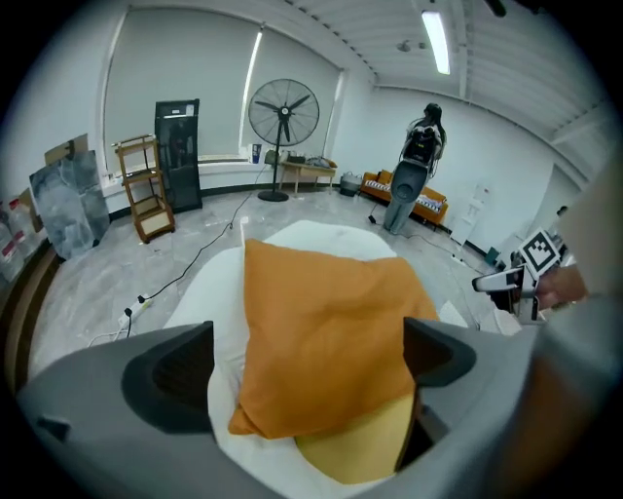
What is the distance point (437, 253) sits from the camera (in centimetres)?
146.4

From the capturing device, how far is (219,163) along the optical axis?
164.0 cm

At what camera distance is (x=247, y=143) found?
1773 mm

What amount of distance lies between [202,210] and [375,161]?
3.523m

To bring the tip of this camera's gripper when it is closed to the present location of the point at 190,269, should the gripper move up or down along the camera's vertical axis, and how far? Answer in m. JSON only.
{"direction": "down", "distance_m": 0.047}

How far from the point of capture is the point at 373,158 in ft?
9.697

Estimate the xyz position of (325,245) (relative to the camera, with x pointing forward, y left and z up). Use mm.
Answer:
(452, -43, 20)

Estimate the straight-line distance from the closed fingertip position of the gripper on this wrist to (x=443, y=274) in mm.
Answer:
1629

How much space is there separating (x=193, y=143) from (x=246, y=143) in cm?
104.6

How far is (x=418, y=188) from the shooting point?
1.153m

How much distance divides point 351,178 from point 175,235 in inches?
110.39

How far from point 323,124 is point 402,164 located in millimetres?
2157

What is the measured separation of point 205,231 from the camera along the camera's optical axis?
1.011 metres

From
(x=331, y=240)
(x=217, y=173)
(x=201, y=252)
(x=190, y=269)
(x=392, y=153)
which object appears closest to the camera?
(x=331, y=240)

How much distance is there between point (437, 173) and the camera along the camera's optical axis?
7.286ft

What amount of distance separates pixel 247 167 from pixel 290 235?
197.5cm

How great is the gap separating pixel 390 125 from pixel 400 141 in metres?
0.449

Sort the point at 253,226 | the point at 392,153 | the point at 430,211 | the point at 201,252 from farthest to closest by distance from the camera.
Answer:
the point at 392,153, the point at 430,211, the point at 253,226, the point at 201,252

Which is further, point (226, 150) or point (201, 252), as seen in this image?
point (226, 150)

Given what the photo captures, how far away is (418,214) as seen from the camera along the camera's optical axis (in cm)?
236.0

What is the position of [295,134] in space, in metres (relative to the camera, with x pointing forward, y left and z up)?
(1.432, 0.188, 1.351)

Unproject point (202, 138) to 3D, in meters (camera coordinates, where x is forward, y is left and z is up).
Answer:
(1.338, 1.383, 1.439)

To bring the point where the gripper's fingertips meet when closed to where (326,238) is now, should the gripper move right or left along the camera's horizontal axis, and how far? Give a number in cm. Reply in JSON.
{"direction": "right", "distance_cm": 4.0}

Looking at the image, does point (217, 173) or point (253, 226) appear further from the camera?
point (217, 173)

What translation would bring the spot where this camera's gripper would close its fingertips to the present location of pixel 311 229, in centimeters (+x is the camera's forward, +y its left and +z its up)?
(36.0, 1.0, 12.5)

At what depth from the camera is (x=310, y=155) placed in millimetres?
2527

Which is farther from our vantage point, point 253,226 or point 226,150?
point 226,150
